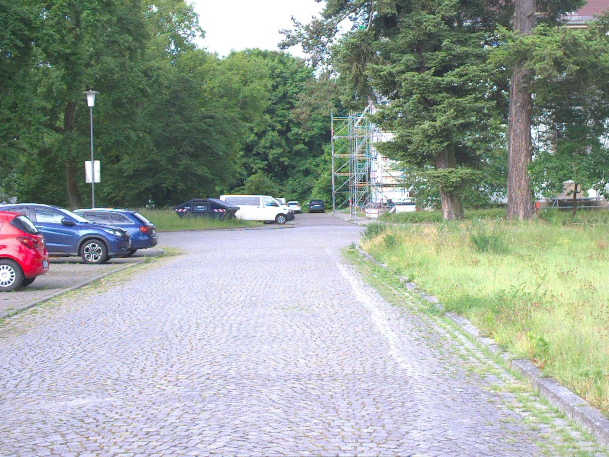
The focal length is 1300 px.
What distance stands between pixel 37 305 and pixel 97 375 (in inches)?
375

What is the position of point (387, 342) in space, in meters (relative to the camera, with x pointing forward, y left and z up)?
(14.29, -0.91, -1.23)

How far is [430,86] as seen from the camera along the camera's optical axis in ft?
147

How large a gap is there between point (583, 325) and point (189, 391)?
4.78m

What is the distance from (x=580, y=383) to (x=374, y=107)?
125 ft

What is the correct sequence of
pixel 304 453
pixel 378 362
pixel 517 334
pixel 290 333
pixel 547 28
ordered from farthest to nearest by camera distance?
pixel 547 28, pixel 290 333, pixel 517 334, pixel 378 362, pixel 304 453

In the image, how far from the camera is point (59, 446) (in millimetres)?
8402

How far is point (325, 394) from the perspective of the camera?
34.4 feet

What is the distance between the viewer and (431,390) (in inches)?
425

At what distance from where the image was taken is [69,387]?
442 inches

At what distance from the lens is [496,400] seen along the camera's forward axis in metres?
10.5

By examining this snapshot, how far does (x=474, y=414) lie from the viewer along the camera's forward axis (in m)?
9.67

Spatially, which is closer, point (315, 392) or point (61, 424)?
point (61, 424)

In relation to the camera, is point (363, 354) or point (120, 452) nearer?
point (120, 452)

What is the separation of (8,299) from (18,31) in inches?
1234

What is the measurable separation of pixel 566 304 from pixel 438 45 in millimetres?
30108

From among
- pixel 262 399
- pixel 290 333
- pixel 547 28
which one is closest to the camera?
pixel 262 399

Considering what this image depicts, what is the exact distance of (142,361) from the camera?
1264cm

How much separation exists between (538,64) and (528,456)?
33864mm

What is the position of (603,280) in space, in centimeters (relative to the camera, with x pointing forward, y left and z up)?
(2061, -474, -81)

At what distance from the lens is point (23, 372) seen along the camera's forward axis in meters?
12.3

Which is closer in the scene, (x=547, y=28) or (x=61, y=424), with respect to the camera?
(x=61, y=424)

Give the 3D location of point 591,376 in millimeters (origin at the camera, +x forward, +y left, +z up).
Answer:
(10327, -2276, -1168)
